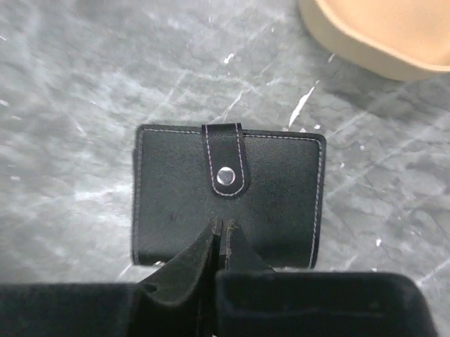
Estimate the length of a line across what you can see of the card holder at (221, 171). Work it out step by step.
True size ~ 11.0 cm
Opposite edges: (133, 192), (321, 196)
Size in the image = sqrt((321 - 133)**2 + (196 - 192)**2) = 188 px
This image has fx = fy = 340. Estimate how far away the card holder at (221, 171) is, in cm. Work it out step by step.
Depth = focal length * true size / size in the image = 340 * 11.0 / 188 = 19.9 cm
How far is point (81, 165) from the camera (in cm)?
20.2
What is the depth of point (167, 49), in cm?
19.1
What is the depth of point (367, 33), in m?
0.184
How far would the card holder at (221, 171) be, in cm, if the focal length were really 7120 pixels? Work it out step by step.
Depth = focal length * true size / size in the image = 7120 * 11.0 / 188 = 416.6 cm
